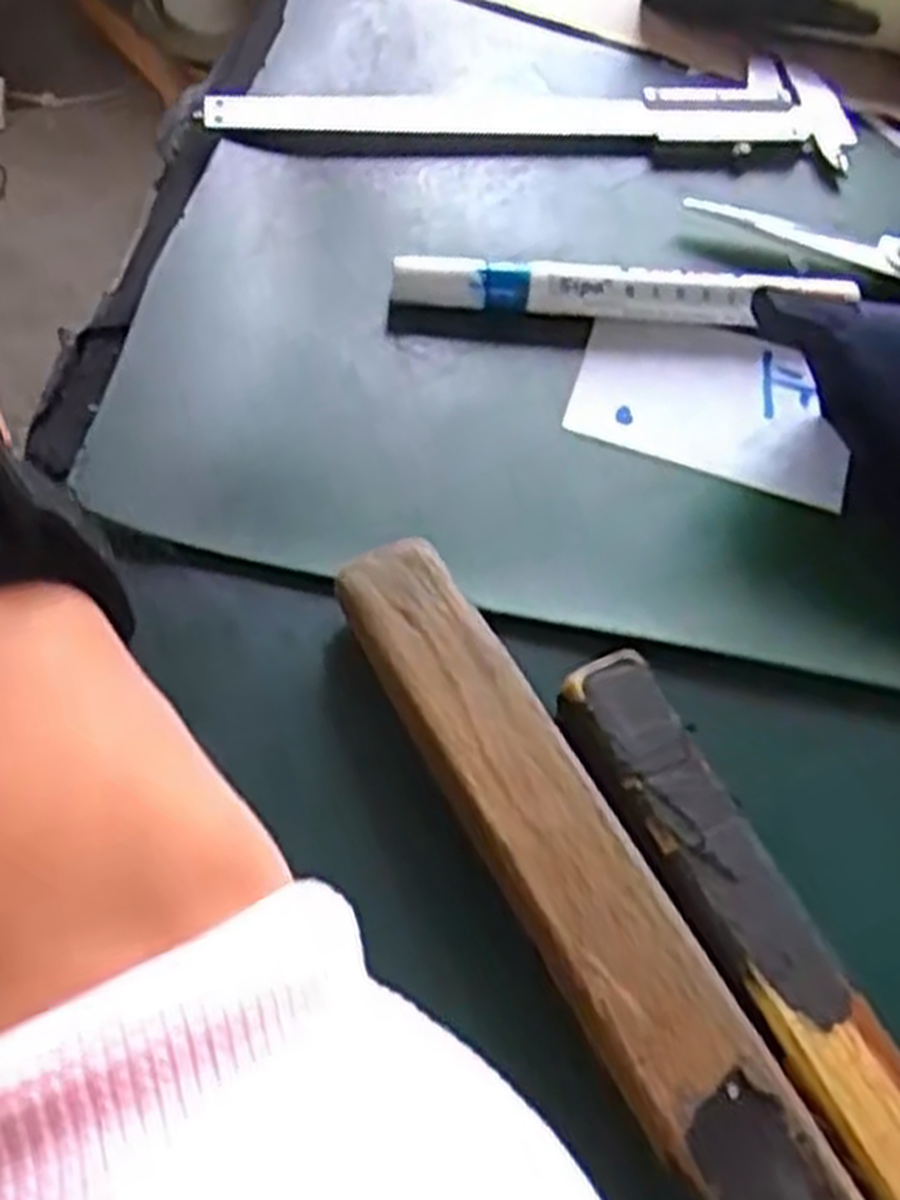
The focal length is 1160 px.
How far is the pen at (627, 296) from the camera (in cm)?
36.1
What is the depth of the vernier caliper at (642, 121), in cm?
41.7
